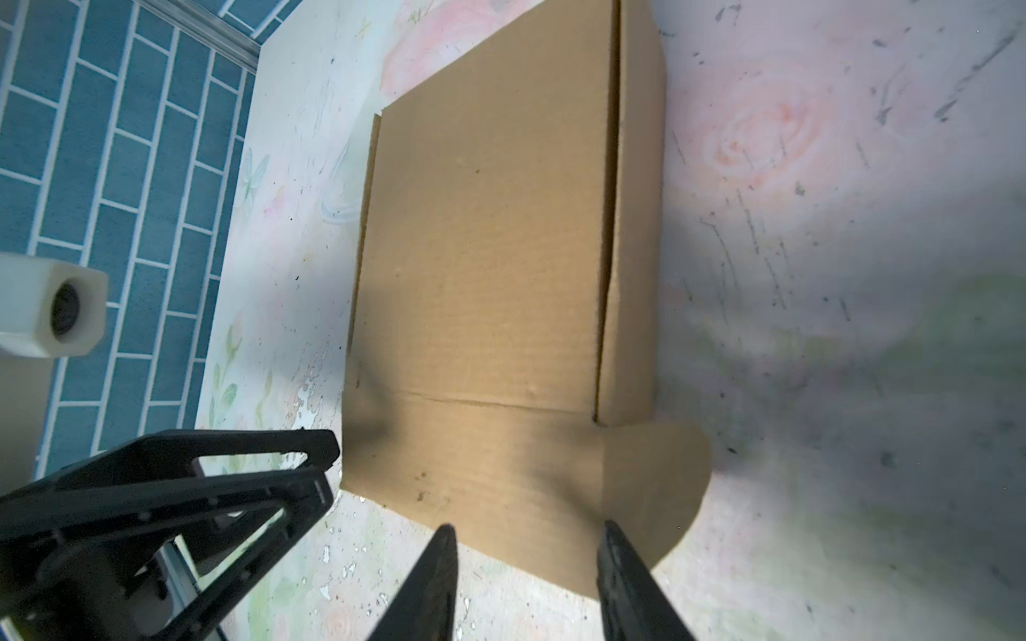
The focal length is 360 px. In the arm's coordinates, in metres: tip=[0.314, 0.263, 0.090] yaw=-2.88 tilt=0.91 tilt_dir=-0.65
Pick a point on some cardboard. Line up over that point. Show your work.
Cardboard: at (500, 437)
Spot straight below the gripper: (562, 523)
Error right in the picture ≈ -0.023 m
Error up in the picture ≈ 0.024 m
Picture right, in the arm's axes = (cos(yaw), sin(yaw)) = (cos(-2.88), sin(-2.88)) = (-0.966, -0.259)
Picture up, in the arm's axes = (-sin(yaw), cos(yaw)) = (0.259, -0.966)
Move = error right · picture right + error up · picture up = -0.023 · (-0.966, -0.259) + 0.024 · (0.259, -0.966) = (0.028, -0.017) m
Target = tip + move = (0.314, 0.263) + (0.028, -0.017) = (0.342, 0.246) m
Distance to move = √(0.028² + (-0.017)²) = 0.033 m
Lined up already (within 0.02 m)? 0.033 ≥ 0.02, so no
